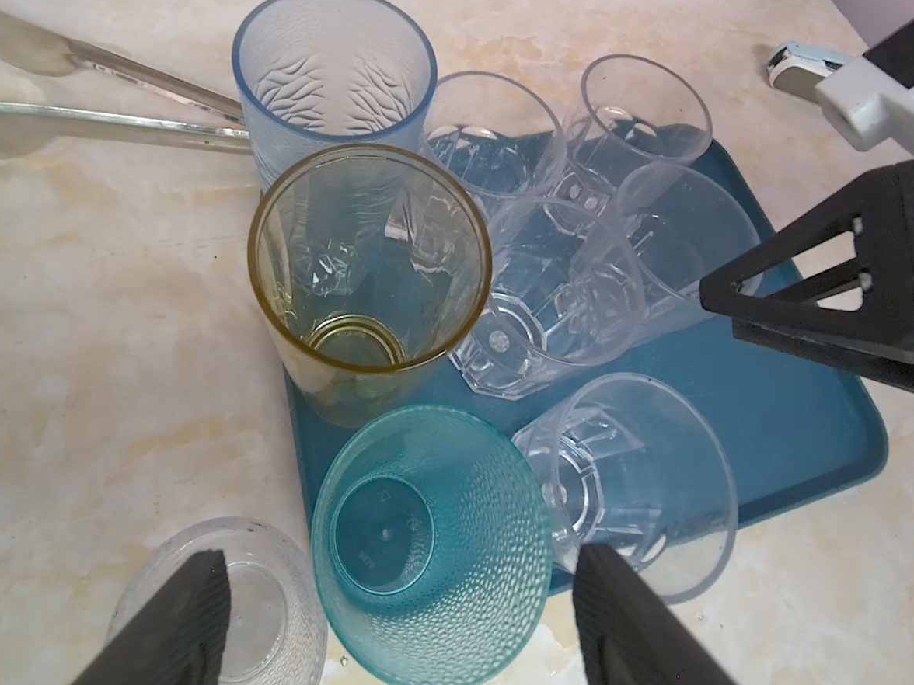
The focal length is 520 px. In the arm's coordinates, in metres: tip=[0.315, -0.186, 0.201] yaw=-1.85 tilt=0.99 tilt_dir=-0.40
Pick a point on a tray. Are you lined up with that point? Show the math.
Tray: pixel (790, 413)
Where the gripper would land, going straight down: (348, 586)
Gap right in the picture ≈ 0.303 m
Gap up in the picture ≈ 0.096 m
Picture right, in the arm's axes = (cos(yaw), sin(yaw)) = (cos(-1.85), sin(-1.85)) = (-0.276, -0.961)
Picture up, in the arm's axes = (-sin(yaw), cos(yaw)) = (0.961, -0.276)
Move = gap right · picture right + gap up · picture up = 0.303 · (-0.276, -0.961) + 0.096 · (0.961, -0.276) = (0.009, -0.318) m
New position = tip + move = (0.315, -0.186) + (0.009, -0.318) = (0.324, -0.504) m
Length of the move = √(0.009² + (-0.318)²) = 0.318 m
Lined up (within 0.02 m)? 0.318 ≥ 0.02, so no
